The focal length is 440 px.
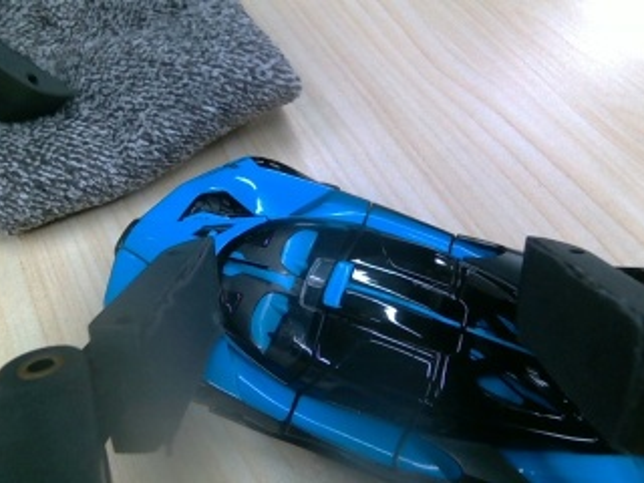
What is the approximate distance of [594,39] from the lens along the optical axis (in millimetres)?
204

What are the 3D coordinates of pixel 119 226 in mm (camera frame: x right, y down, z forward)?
(-66, -5, 142)

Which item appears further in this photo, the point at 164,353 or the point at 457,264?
the point at 457,264

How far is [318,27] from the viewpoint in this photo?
197mm

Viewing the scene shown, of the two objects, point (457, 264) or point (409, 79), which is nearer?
point (457, 264)

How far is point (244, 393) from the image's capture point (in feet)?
0.33

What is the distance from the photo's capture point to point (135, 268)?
4.02 inches

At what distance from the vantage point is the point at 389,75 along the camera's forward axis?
18.4cm

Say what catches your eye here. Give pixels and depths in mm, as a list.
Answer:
- car [357, 302]: 102 mm
- cloth [115, 91]: 150 mm

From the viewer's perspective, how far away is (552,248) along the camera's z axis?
0.08 m

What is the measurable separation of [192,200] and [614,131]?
0.17m

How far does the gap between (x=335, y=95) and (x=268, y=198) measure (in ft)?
0.25

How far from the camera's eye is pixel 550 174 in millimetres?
163

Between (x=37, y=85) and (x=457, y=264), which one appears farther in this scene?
(x=37, y=85)

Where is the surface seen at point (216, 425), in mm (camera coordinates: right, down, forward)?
(-28, 49, 115)

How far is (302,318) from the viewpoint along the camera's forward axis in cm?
10.3

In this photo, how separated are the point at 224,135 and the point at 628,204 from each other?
152 mm

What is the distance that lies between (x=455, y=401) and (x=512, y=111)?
5.14 inches
